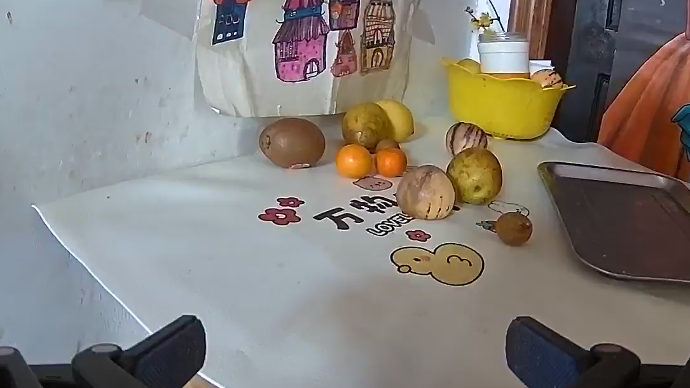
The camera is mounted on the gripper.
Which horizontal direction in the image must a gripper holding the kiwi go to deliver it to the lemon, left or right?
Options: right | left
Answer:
right
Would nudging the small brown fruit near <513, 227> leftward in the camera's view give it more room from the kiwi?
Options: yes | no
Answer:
no
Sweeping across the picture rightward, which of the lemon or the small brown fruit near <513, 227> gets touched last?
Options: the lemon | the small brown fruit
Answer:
the small brown fruit
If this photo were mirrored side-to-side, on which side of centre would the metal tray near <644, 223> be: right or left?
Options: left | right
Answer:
left
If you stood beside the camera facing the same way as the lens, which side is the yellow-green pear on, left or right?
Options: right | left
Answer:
right
